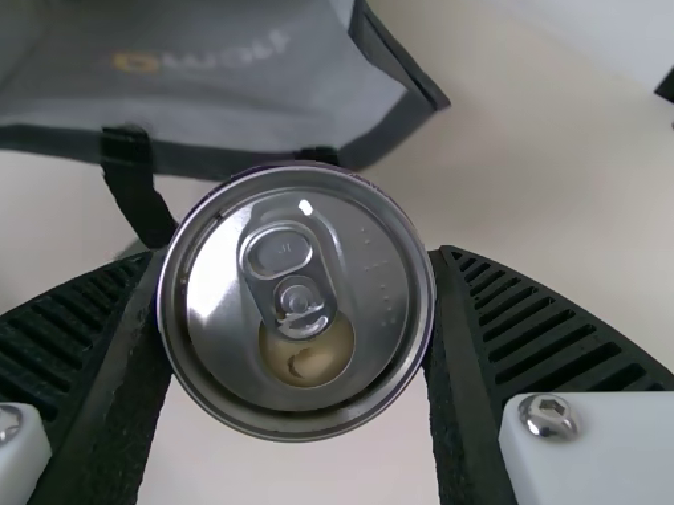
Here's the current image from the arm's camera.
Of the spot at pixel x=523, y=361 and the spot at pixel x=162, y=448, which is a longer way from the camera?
the spot at pixel x=162, y=448
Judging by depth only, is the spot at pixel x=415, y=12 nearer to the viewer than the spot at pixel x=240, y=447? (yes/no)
no
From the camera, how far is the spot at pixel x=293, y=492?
about 373 mm
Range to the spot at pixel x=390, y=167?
about 459 mm
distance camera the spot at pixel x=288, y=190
about 102 mm
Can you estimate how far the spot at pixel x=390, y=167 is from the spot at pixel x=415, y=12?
about 183 mm
